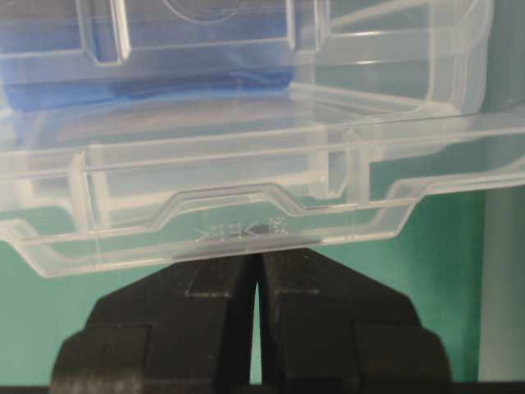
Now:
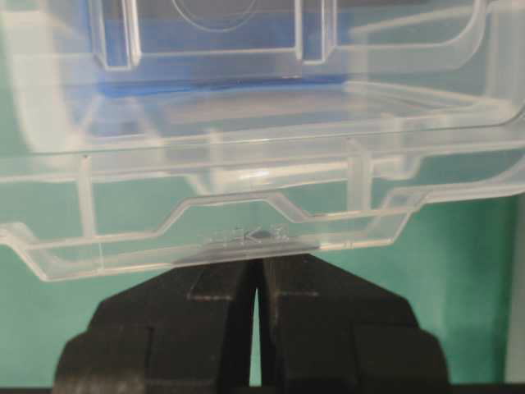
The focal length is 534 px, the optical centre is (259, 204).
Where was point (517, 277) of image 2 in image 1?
[486, 291]
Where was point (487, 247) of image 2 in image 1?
[453, 260]
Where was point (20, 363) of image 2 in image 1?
out of view
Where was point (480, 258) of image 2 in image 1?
[446, 273]
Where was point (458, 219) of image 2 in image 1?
[421, 231]
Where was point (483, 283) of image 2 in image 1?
[451, 299]
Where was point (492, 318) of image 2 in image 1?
[462, 336]
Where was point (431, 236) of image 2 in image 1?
[393, 251]
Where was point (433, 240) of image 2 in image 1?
[395, 254]
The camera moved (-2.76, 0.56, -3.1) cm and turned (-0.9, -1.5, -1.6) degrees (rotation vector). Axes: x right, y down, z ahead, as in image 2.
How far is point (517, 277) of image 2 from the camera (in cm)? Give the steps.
Match in image 1: (486, 291)
Lens distortion: small
Without the rotation = (486, 291) rotated by (0.9, 1.5, 1.6) degrees = (500, 290)
Shift in x = 500 - 517 = -17 px
Pixels from centre = 500 - 259 = 241 px
Depth = (focal length × move right - pixels from centre × move ahead) / shift = (534 × (-2.76) - 241 × (-3.1)) / (-17) = (-1473.84 - (-747.1)) / (-17) = -726.74 / (-17) = 42.7 cm
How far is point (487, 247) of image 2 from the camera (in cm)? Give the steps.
Match in image 1: (453, 260)
Lens distortion: small
Without the rotation = (453, 260) rotated by (0.9, 1.5, 1.6) degrees = (467, 258)
Shift in x = 467 - 487 = -20 px
Pixels from centre = 467 - 259 = 208 px
Depth = (focal length × move right - pixels from centre × move ahead) / shift = (534 × (-2.76) - 208 × (-3.1)) / (-20) = (-1473.84 - (-644.8)) / (-20) = -829.04 / (-20) = 41.5 cm
